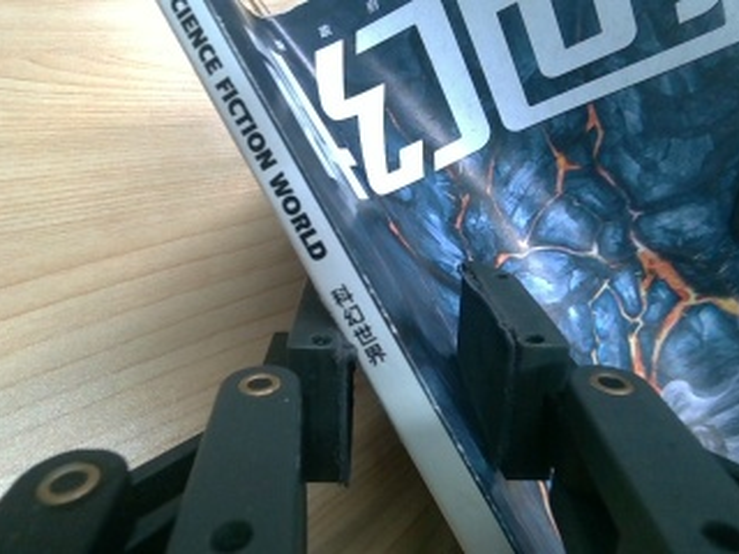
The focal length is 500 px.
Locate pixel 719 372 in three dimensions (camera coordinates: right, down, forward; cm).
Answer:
(9.5, 2.6, 13.8)

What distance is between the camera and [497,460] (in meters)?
0.08

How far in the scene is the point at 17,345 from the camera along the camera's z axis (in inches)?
5.24

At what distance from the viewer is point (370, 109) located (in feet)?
0.41

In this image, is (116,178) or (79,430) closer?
(79,430)

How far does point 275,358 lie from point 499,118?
0.09 meters

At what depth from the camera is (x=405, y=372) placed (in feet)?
0.27

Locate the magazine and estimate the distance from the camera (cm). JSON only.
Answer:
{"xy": [511, 197], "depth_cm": 13.6}

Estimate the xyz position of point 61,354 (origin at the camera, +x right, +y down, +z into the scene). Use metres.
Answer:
(-0.086, 0.022, 0.136)

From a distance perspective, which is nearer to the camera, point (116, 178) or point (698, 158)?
point (698, 158)

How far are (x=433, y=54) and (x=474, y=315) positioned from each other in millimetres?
66

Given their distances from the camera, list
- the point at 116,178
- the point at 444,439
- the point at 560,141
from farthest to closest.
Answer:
1. the point at 116,178
2. the point at 560,141
3. the point at 444,439

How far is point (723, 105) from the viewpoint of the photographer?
0.12 meters

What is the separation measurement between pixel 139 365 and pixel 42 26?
0.534ft

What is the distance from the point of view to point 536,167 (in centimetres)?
13.4

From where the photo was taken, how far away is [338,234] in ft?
0.27

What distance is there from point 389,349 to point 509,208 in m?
0.07

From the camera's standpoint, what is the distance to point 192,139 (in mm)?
200
